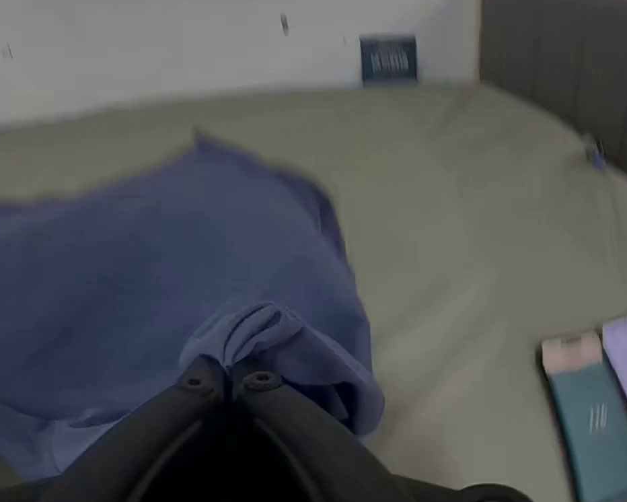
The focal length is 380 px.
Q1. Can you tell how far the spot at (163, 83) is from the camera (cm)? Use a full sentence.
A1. In this image, the depth of the spot at (163, 83) is roughly 105.2 cm.

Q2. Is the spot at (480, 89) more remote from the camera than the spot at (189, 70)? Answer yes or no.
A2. No.

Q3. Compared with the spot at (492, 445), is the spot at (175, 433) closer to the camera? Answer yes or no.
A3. Yes.

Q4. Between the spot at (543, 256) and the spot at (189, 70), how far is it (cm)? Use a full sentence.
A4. Measured in 3D, the distance from the spot at (189, 70) to the spot at (543, 256) is 106.2 cm.

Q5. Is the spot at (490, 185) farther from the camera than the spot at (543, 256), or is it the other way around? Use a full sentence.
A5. Of the spot at (490, 185) and the spot at (543, 256), the one farther from the camera is the spot at (490, 185).

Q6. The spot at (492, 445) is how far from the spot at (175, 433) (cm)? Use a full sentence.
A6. The spot at (492, 445) lies at a distance from the spot at (175, 433) of about 27.7 cm.

